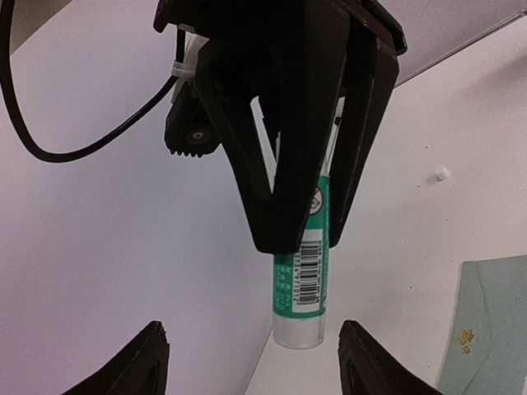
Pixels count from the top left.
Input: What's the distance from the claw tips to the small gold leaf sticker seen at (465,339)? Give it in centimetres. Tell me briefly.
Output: Something like 31.9 cm.
